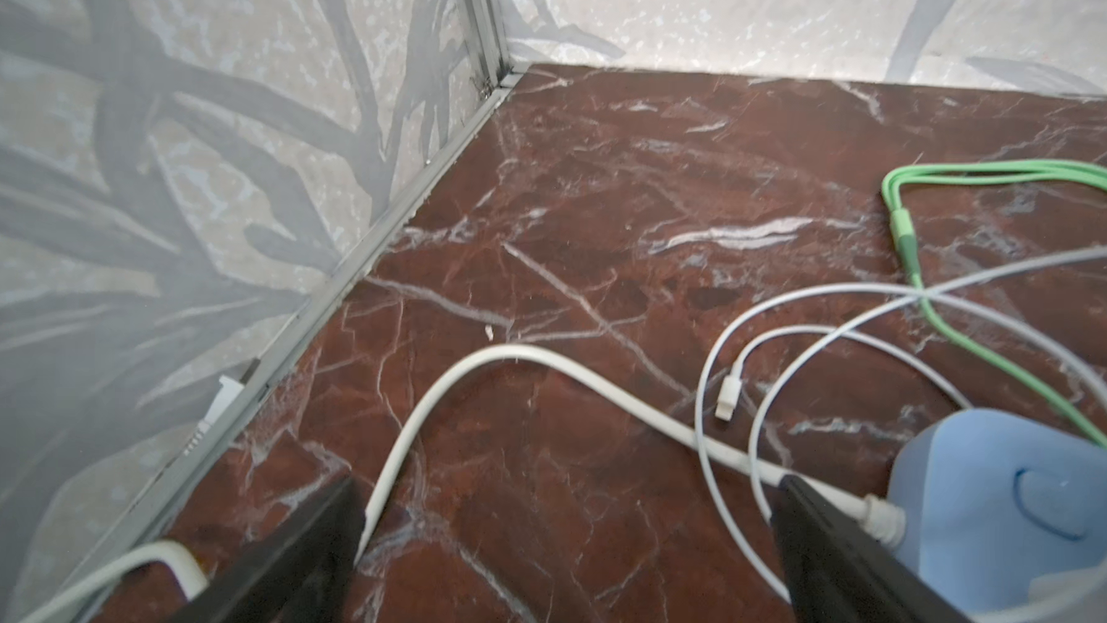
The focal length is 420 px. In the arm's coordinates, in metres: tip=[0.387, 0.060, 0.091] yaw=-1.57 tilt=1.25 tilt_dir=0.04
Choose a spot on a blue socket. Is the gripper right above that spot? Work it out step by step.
Blue socket: pixel (1004, 504)
Where the gripper would land: (587, 579)
Error right in the picture ≈ 0.131 m
Error up in the picture ≈ 0.009 m
Picture right, in the arm's axes = (cos(yaw), sin(yaw)) = (cos(-1.57), sin(-1.57)) = (0.001, -1.000)
Picture up, in the arm's axes = (-sin(yaw), cos(yaw)) = (1.000, 0.001)
Move = error right * picture right + error up * picture up = 0.131 * (0.001, -1.000) + 0.009 * (1.000, 0.001) = (0.009, -0.131) m
New position = tip + move = (0.387, 0.060) + (0.009, -0.131) = (0.396, -0.071) m
Length of the move = sqrt(0.009^2 + (-0.131)^2) = 0.131 m
Lined up (within 0.02 m)? 0.131 >= 0.02, so no
